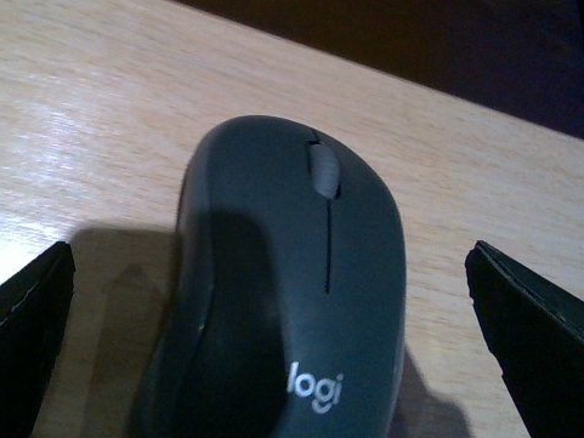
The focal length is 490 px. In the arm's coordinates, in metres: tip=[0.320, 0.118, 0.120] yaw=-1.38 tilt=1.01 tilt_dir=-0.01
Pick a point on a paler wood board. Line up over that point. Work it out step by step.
Paler wood board: pixel (21, 98)
Spot straight below the gripper: (264, 261)
Gap right in the image ≈ -0.057 m
Gap up in the image ≈ 0.044 m
Image right, in the arm's axes = (cos(yaw), sin(yaw)) = (cos(-1.38), sin(-1.38)) = (0.190, -0.982)
Image up, in the arm's axes = (-sin(yaw), cos(yaw)) = (0.982, 0.190)
Move = gap right · image right + gap up · image up = -0.057 · (0.190, -0.982) + 0.044 · (0.982, 0.190) = (0.032, 0.064) m
Target = tip + move = (0.320, 0.118) + (0.032, 0.064) = (0.352, 0.182) m
Distance to move = √(0.032² + 0.064²) = 0.072 m
Already lined up (within 0.02 m)? 0.072 ≥ 0.02, so no
